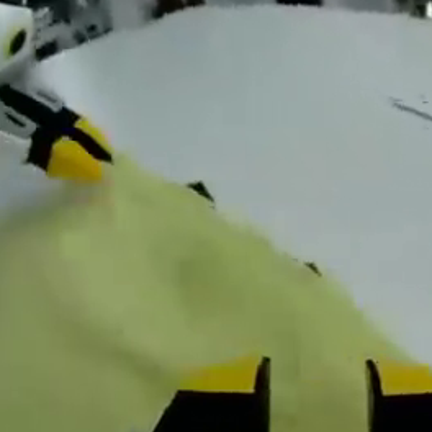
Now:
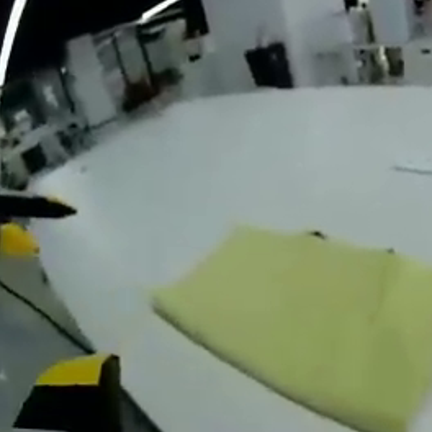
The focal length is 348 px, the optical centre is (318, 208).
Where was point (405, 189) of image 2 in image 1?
[398, 142]
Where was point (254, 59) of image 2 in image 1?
out of view
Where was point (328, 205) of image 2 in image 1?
[254, 143]
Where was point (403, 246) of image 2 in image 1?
[350, 264]
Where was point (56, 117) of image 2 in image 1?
[78, 16]
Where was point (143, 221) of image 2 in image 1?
hidden
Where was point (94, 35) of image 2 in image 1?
out of view
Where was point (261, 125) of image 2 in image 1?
[245, 33]
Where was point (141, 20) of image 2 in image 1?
out of view
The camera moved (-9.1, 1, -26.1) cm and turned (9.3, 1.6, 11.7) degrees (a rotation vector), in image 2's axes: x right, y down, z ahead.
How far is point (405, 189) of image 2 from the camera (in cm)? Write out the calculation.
In image 1: (398, 142)
Lens distortion: small
With the camera's turn undone = (398, 142) rotated by (-9.3, -1.6, -11.7) degrees = (377, 186)
Shift in x = 377 - 405 = -28 px
Pixels from centre = 377 - 318 = 59 px
Depth = (focal length * move right - pixels from centre * move ahead) / shift = (348 * (-9.1) - 59 * (-26.1)) / (-28) = (-3166.8 - (-1539.9)) / (-28) = -1626.9 / (-28) = 58.1 cm
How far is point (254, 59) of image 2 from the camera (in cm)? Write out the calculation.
In image 1: out of view, so can't triangulate
Depth ≈ 244.5 cm
